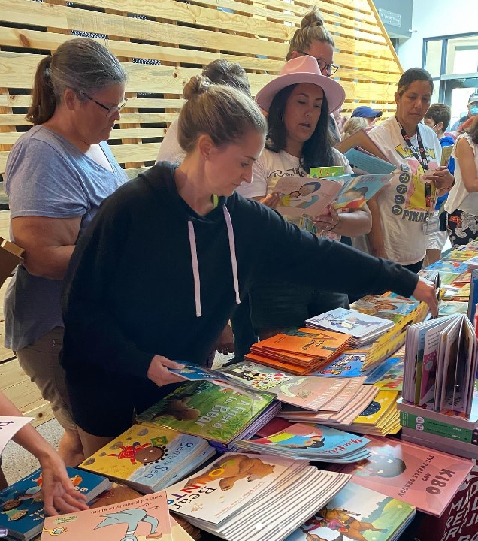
The z-distance from the camera to the book with cartoon character near 253,495 is 1.6 metres.
Straight-line distance, the book on table near 409,473 to the lanyard near 419,159: 1.7 metres.
The distance from the camera to the lanyard near 419,159 is 3.2 metres.
The pile of picture book near 213,411 lies at roughly 1.8 metres from the camera.
Pixel 419,190 is more remote from the camera than pixel 319,451 by 1.4 metres.
Judging by eye, the eyeglasses near 107,108 are 2.2 metres from the camera.
